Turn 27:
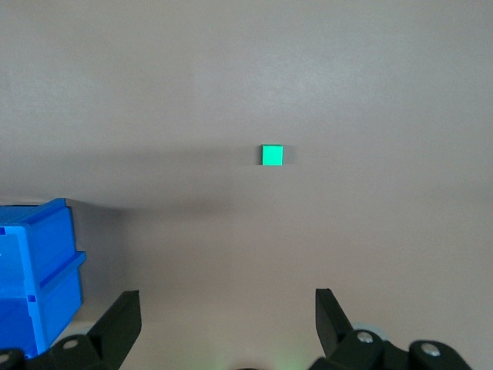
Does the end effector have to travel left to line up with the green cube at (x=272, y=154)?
No.

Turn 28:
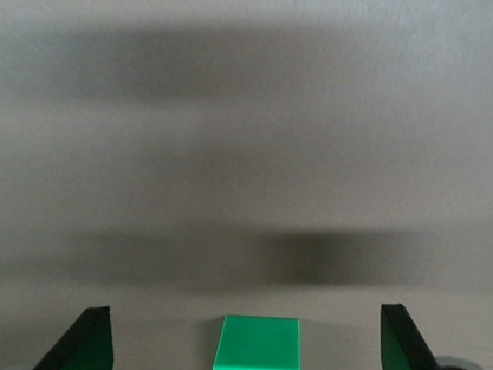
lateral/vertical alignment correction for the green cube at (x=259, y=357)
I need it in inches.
right 0.1 / down 1.1

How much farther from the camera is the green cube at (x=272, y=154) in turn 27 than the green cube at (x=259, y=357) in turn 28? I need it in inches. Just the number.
13.9

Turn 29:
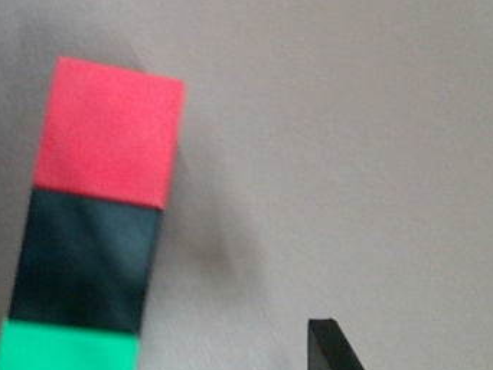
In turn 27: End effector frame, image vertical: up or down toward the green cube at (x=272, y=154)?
up

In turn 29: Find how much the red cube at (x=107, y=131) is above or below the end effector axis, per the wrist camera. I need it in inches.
up 2.4

